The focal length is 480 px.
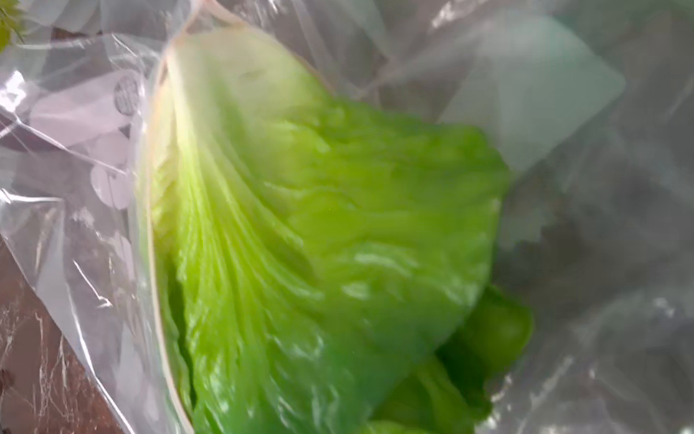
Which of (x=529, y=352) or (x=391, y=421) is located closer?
(x=391, y=421)

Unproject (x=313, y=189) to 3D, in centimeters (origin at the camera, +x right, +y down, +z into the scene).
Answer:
(-1.1, -0.7, 14.8)

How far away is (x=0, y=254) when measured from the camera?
1.608 ft

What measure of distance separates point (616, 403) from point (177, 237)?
5.63 inches

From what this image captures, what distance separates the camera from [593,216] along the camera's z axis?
0.180 m

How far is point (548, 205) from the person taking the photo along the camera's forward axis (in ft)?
0.617

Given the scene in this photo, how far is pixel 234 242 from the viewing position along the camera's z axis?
14.5 cm

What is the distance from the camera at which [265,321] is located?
0.136 metres

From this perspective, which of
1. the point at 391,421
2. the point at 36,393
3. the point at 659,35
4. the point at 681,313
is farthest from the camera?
the point at 36,393

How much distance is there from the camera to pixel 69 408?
336 mm

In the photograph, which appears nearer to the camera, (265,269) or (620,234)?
(265,269)

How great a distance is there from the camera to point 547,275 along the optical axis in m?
0.182

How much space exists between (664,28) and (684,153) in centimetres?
3.8

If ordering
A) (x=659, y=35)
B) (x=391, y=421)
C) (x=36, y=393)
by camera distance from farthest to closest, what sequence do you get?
(x=36, y=393) > (x=659, y=35) > (x=391, y=421)

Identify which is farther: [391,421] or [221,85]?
[221,85]

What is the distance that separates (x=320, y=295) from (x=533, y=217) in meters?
0.089

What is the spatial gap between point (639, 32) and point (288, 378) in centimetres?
15.0

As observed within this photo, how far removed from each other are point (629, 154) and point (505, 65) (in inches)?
2.09

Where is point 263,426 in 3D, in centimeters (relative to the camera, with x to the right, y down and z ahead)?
(-2.3, 5.5, 13.0)

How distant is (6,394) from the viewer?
412 mm

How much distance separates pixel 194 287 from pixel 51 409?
1.034 ft

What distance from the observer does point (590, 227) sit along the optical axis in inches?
7.08

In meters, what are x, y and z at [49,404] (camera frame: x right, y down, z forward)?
(-0.255, 0.151, 0.356)
